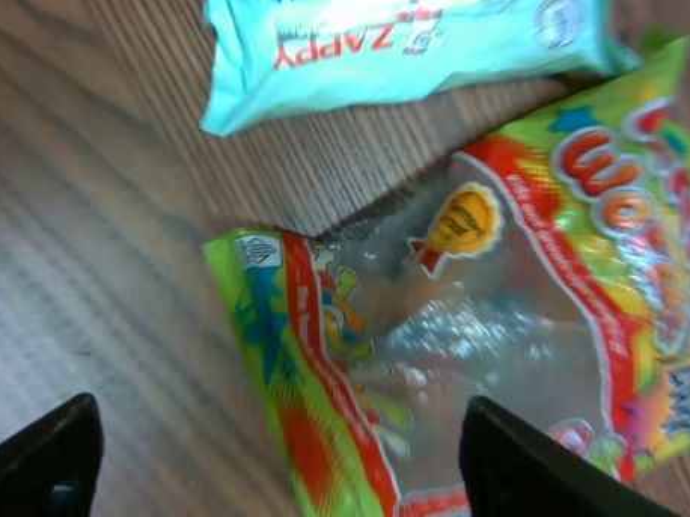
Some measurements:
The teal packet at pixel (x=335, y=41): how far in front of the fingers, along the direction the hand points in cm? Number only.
7.4

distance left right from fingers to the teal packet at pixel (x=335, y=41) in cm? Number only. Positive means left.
-1.5

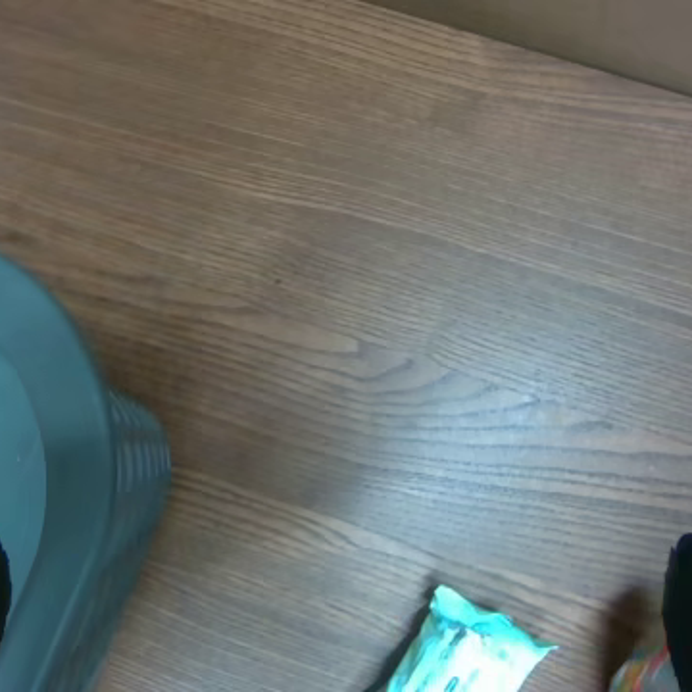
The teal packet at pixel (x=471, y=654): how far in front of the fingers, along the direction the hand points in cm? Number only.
19.2

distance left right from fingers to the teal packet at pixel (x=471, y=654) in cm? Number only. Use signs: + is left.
-8.9

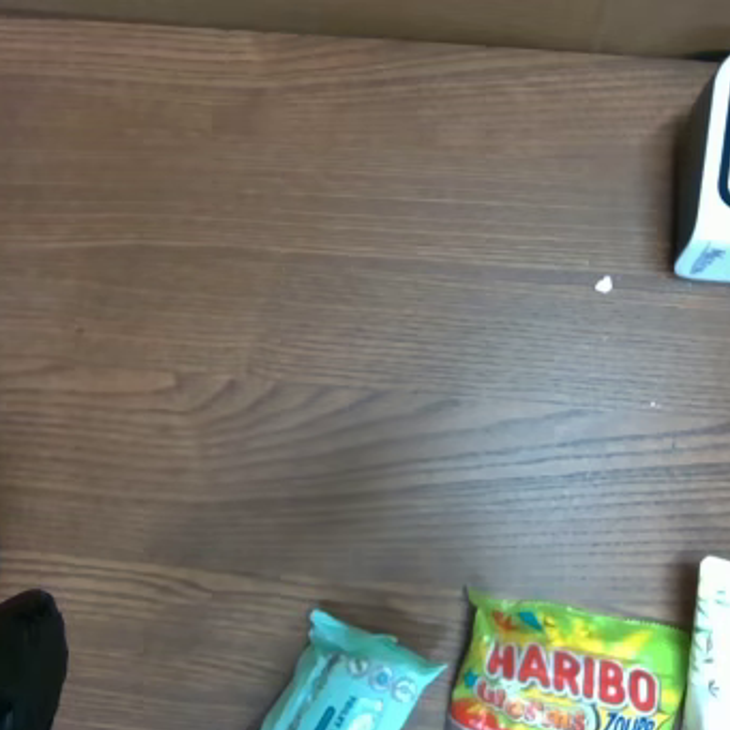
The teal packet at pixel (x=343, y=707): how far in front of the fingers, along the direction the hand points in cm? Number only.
20.0

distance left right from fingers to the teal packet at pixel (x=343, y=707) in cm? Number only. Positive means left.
4.3

